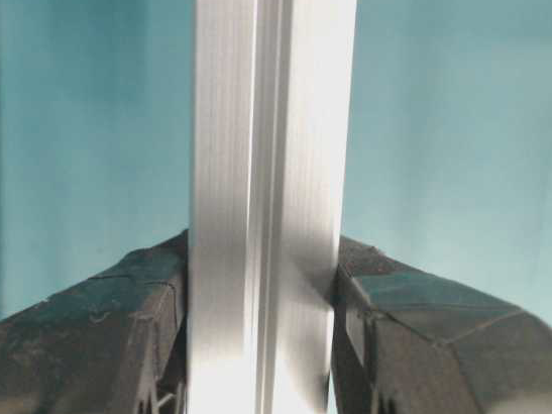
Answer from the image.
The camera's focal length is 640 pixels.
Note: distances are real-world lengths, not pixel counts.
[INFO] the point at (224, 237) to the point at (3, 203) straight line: 332 mm
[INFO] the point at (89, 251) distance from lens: 417 mm
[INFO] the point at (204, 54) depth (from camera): 115 mm
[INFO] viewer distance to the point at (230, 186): 121 mm
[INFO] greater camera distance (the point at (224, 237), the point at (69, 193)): the point at (69, 193)
